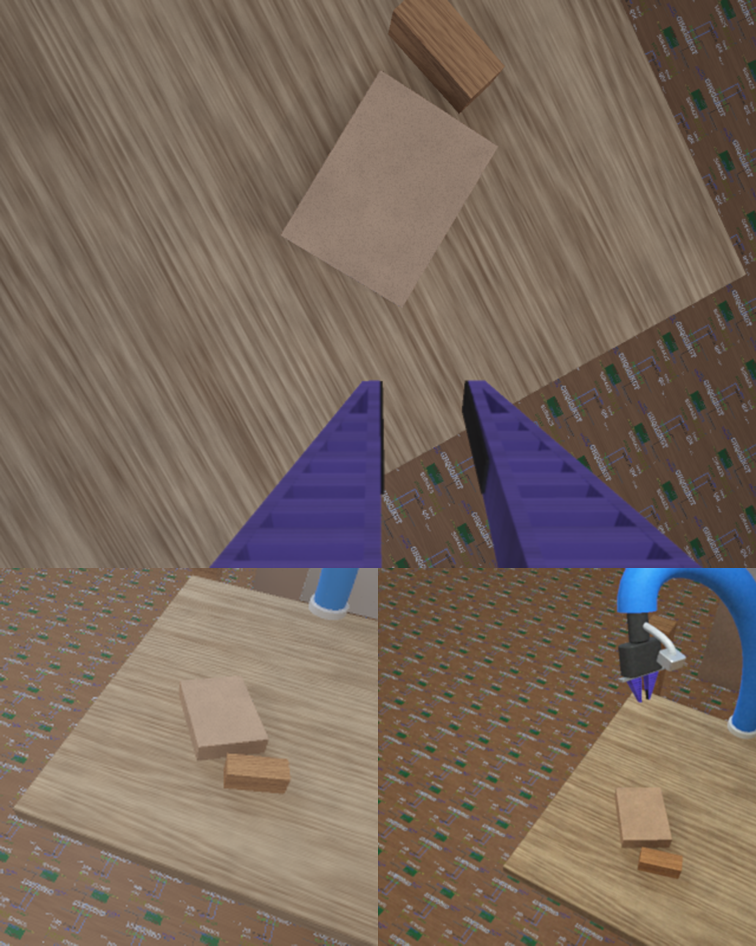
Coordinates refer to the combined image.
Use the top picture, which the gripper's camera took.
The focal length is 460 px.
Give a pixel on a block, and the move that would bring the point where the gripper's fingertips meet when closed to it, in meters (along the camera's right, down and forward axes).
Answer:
[444, 50], offset (0.043, -0.210, 0.266)

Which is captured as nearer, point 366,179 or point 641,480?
point 366,179

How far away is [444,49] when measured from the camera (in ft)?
1.207

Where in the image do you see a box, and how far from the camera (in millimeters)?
(390, 189), 368 millimeters

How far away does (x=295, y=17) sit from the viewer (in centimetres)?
39.3

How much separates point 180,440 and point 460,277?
0.915 feet

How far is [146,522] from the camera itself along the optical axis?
1.287ft

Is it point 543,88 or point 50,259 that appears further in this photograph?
point 543,88

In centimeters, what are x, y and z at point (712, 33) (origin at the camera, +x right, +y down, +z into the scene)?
(96.0, -71.6, 133.0)

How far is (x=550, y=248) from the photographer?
0.417 m

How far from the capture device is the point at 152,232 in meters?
0.387

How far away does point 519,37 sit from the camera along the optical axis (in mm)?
410

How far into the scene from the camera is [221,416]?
396mm

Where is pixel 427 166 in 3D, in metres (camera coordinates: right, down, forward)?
(0.040, -0.094, 0.371)

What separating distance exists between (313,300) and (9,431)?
0.887 feet

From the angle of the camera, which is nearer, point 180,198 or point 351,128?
point 351,128

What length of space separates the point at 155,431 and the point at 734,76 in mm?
1703

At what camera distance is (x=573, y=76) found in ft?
1.363

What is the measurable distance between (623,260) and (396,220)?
0.716ft
